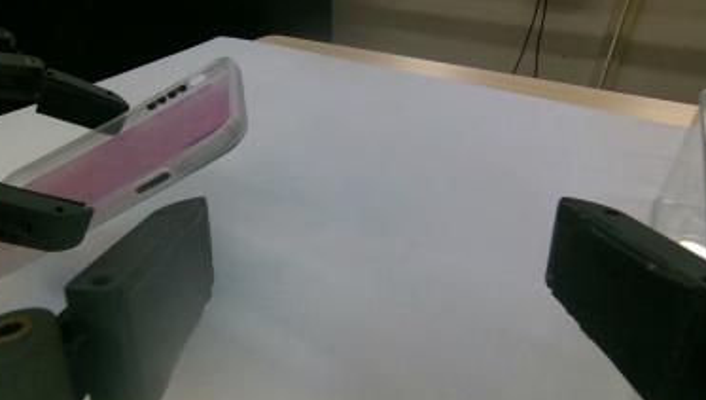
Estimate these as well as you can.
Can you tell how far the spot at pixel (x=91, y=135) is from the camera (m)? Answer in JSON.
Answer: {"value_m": 0.215}
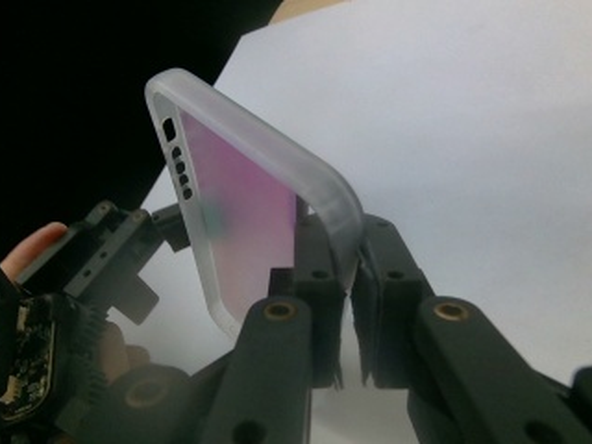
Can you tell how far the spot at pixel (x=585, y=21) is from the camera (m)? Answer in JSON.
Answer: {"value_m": 0.230}
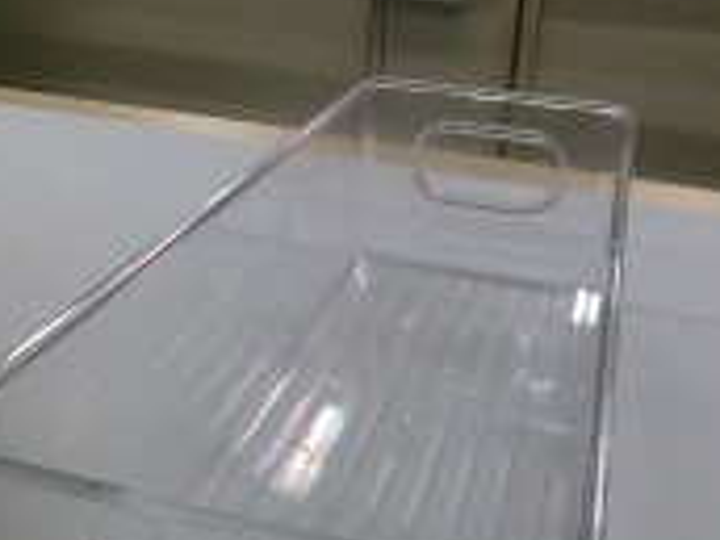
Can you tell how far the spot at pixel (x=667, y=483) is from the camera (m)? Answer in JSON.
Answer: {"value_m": 0.250}
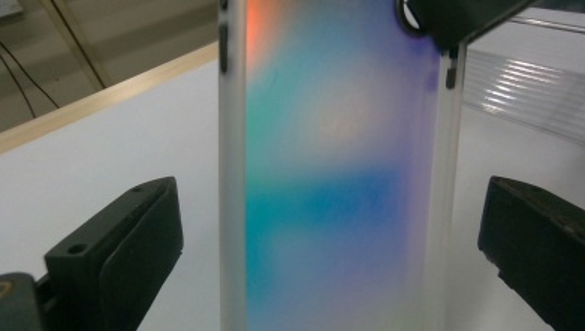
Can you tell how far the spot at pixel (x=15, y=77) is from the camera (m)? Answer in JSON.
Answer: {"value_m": 1.120}
